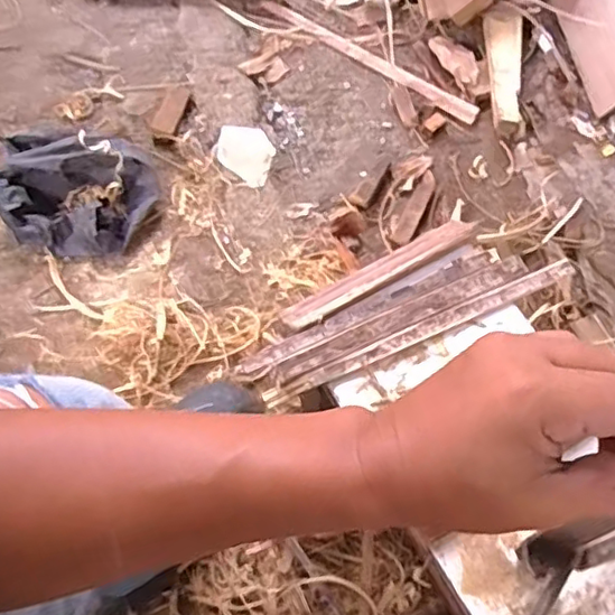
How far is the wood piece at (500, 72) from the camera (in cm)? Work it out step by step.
Opposite edges: (502, 12), (503, 132)
Real span ≈ 18.2 cm
Span in the image = √((503 − 502)² + (132 − 12)²) = 120 px
Focal length ≈ 670 px
Distance from the camera = focal length × real span ÷ span in the image = 670 × 18.2 ÷ 120 = 101.6 cm
